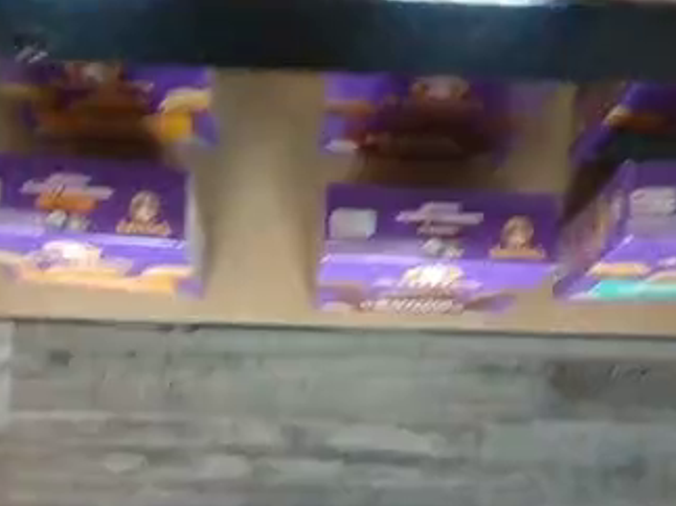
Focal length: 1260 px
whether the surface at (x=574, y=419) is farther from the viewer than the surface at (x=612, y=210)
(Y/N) Y
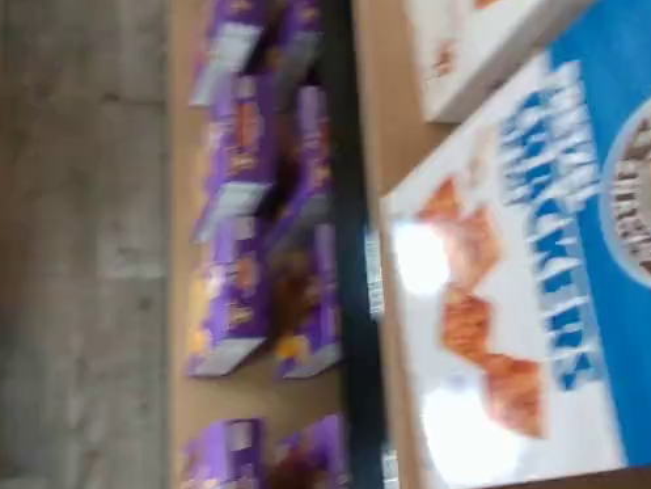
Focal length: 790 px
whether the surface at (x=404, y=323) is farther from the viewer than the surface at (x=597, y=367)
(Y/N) Y
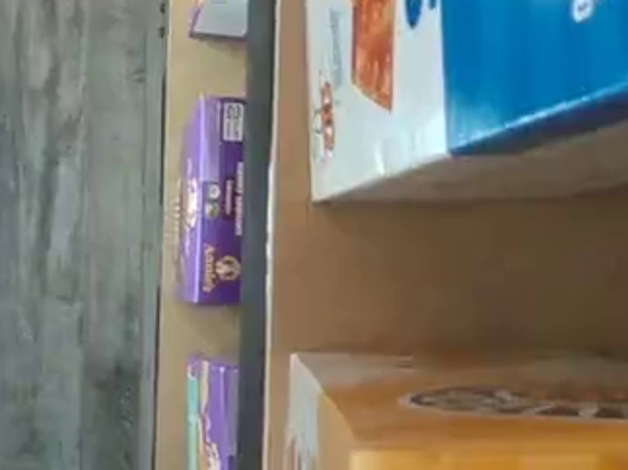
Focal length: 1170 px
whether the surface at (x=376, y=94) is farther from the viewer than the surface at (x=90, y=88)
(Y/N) N
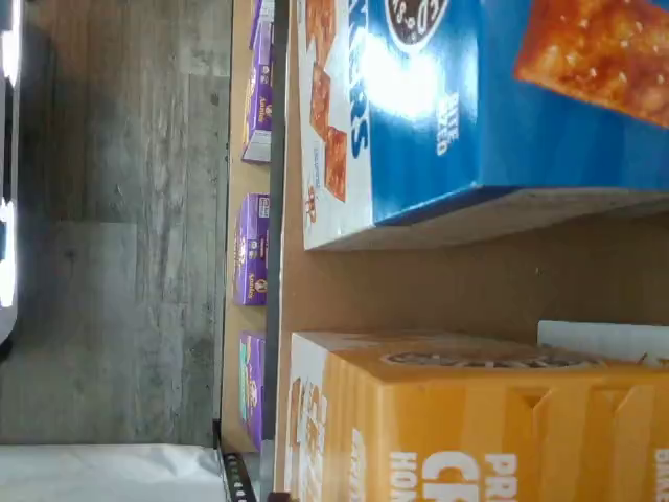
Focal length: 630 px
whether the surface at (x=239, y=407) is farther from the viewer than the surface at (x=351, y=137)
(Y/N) Y
